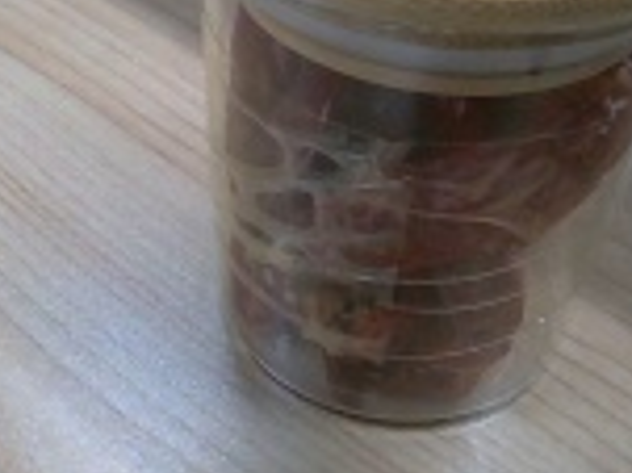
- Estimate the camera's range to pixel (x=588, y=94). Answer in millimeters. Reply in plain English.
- 100mm, roughly.
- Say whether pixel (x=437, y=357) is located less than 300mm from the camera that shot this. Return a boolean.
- true
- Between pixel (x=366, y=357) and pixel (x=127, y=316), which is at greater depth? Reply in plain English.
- Pixel (x=127, y=316) sits farther back.
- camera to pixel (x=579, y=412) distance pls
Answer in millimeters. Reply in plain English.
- Estimated at 148mm.
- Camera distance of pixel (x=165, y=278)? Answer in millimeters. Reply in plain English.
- Roughly 163mm.
